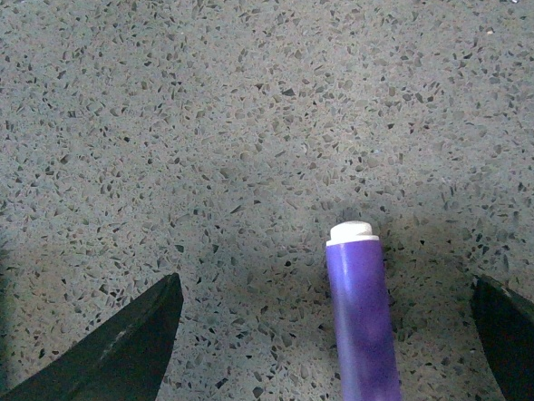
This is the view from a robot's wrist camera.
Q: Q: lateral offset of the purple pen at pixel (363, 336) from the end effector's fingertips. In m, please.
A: right: 0.010
